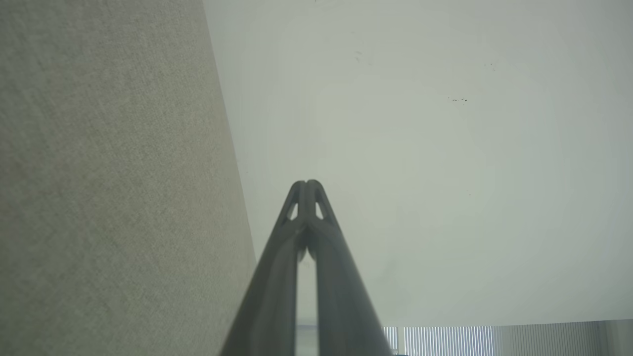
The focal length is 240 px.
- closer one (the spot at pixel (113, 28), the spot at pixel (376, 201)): spot at pixel (113, 28)
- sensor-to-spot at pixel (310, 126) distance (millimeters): 630
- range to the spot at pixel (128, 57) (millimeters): 181
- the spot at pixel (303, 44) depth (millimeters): 525
